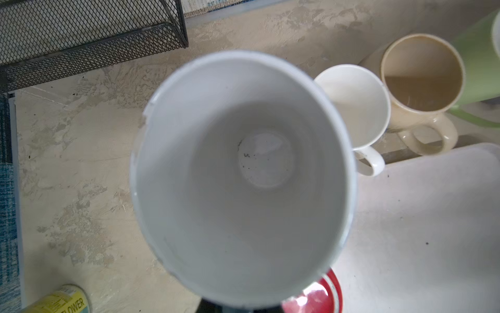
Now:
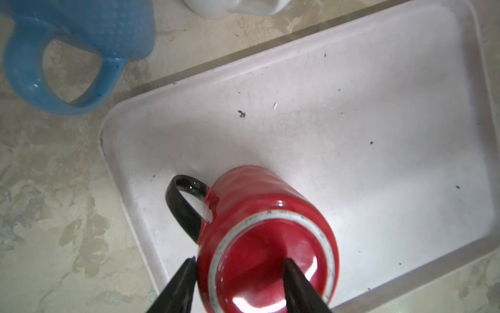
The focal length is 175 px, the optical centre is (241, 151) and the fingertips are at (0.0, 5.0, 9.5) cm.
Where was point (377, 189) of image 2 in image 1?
[432, 282]
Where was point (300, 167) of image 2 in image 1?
[368, 252]
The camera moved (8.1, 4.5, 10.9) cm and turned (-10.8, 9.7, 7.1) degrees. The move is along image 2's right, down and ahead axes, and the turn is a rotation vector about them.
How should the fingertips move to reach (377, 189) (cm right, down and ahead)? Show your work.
In image 1: (432, 282)
Lens distortion: small, but non-square pixels can throw off triangulation
Depth by eye ≈ 18.0 cm
Right of the camera ≈ 14.0 cm
Down from the camera ≈ 3.6 cm
From the fingertips = (right, down, depth) − fingertips = (14.0, 3.6, 18.0) − (0.0, 5.0, 9.5) = (14.0, -1.4, 8.5) cm
Between the fingers? no
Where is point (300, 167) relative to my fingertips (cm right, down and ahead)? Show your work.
In image 1: (368, 252)
Lens distortion: small
Without the rotation = (368, 252) rotated by (10.8, -9.7, -7.1) degrees = (328, 193)
Shift in x = 328 − 300 = 28 px
Pixels from centre = 328 − 241 = 87 px
Depth = (focal length × move right − pixels from centre × move ahead) / shift = (175 × 8.1 − 87 × 10.9) / 28 = (1417.5 − 948.3) / 28 = 469.2 / 28 = 16.8 cm
Right of the camera = (x − centre x) × depth / focal length = (300 − 241) × 16.8 / 175 = 5.7 cm
Down from the camera = (y − centre y) × depth / focal length = (167 − 151) × 16.8 / 175 = 1.5 cm
From the fingertips = (right, down, depth) − fingertips = (5.7, 1.5, 16.8) − (0.0, 5.0, 9.5) = (5.7, -3.5, 7.3) cm
Between the fingers? no
